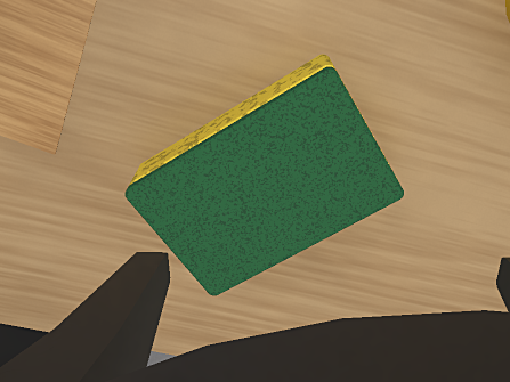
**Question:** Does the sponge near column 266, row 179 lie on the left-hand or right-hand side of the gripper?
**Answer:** Left

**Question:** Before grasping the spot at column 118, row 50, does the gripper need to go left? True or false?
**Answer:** True

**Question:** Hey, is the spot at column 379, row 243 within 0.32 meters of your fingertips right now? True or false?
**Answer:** True

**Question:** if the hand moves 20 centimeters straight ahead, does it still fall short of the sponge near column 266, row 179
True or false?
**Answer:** False

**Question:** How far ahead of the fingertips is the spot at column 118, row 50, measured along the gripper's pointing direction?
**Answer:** Around 129 millimeters

